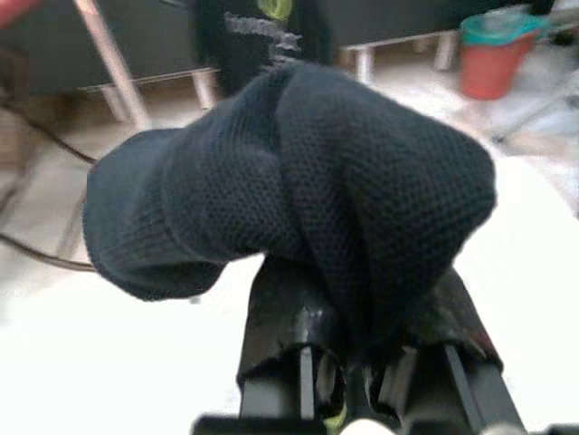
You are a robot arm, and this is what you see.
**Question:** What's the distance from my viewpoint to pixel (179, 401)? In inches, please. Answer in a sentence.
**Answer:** The camera sees pixel (179, 401) at a depth of 29.6 in.

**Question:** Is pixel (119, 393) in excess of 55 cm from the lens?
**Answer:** Yes.

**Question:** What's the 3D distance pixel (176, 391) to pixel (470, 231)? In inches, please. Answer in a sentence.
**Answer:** The distance separating pixel (176, 391) and pixel (470, 231) is roughly 33.1 in.

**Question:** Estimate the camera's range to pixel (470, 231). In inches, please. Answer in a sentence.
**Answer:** The distance between the lens and pixel (470, 231) is 2.4 in.

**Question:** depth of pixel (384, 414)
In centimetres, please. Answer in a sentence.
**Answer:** The range from the camera to pixel (384, 414) is 6.4 cm.

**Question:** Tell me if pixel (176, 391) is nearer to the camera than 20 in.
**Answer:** No.

